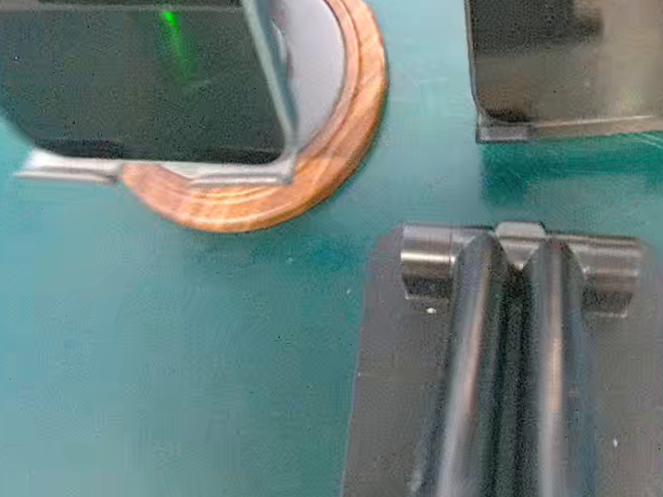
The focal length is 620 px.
Q1. Which of point x=502, y=472 or point x=163, y=192 is the shorter distance from the camera? Reply in plain English.
A1. Pretty sure it's point x=502, y=472.

Q2. Estimate how far from the lens point x=514, y=99 is. Reply in plain English.
A2. I'd say 15.7 centimetres.

Q3. Of point x=319, y=395 and point x=457, y=338, which one is farther from the camera? Reply in plain English.
A3. Point x=319, y=395 is more distant.

